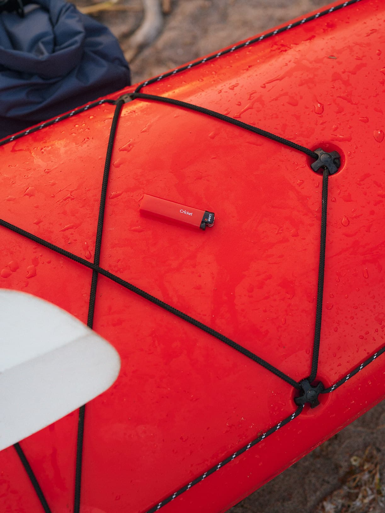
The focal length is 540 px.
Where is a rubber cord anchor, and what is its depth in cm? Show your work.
Location: (309, 393)
Edges: (300, 405), (319, 381)
Size in pixels = sqrt((319 - 300)**2 + (405 - 381)**2) = 31 px
Physical size ~ 3.3 cm
Distance = focal length * physical size / size in pixels = 540 * 3.3 / 31 = 57.5 cm
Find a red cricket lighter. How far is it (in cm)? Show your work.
Location: (176, 212)
Edges: (141, 202), (213, 222)
Size in pixels = sqrt((213 - 141)**2 + (222 - 202)**2) = 75 px
Physical size ~ 8.0 cm
Distance = focal length * physical size / size in pixels = 540 * 8.0 / 75 = 57.6 cm
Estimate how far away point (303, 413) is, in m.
0.589
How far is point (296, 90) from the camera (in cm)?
62.2
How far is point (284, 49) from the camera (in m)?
0.654
